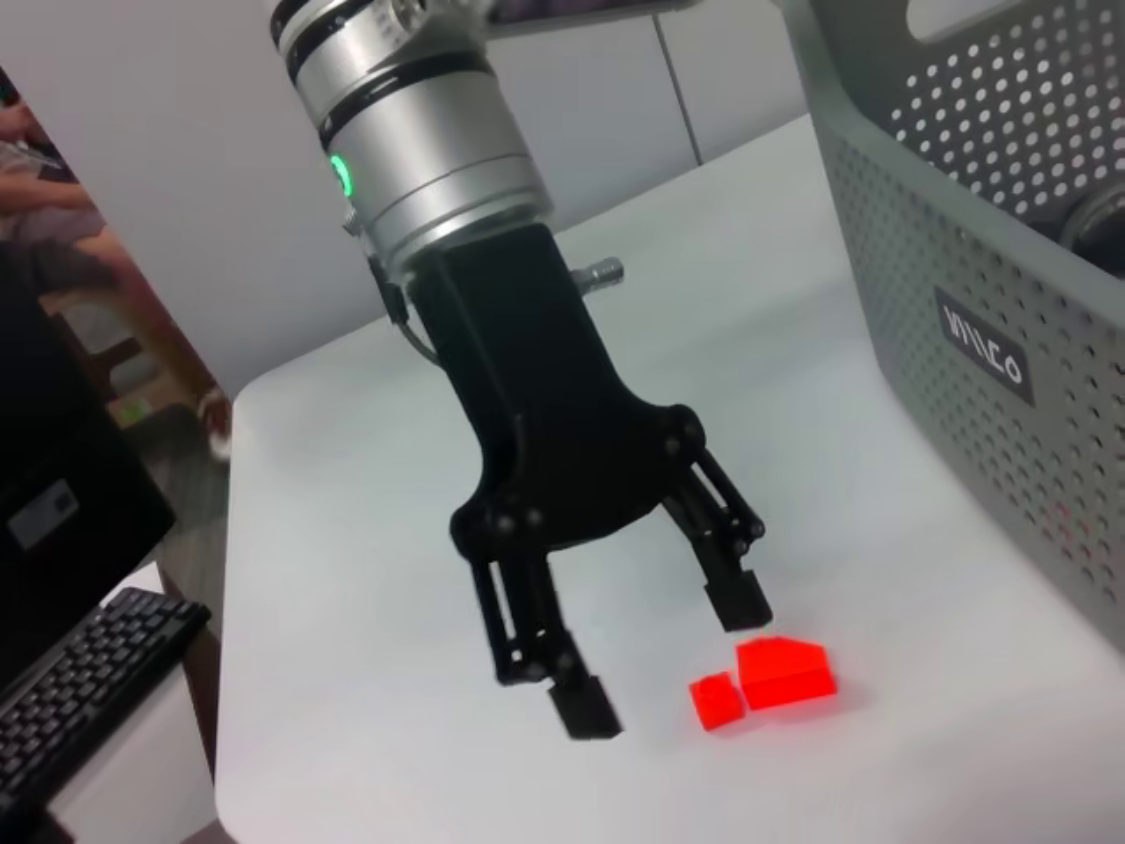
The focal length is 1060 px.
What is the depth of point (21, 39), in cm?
65.0
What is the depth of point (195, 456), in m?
2.36
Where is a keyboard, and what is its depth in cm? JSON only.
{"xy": [134, 640], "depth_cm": 90.9}
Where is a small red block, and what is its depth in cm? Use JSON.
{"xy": [716, 698], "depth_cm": 39.2}
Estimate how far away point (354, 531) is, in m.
0.58
